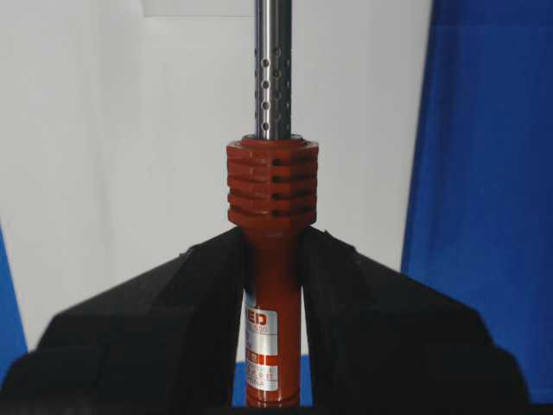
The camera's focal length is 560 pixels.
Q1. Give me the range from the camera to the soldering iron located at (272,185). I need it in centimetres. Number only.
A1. 14

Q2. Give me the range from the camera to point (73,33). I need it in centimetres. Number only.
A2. 25

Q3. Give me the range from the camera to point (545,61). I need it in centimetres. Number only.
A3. 30

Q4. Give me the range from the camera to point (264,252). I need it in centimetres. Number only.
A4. 15

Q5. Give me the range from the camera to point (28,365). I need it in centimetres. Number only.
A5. 7

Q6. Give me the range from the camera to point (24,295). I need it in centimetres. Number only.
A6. 31

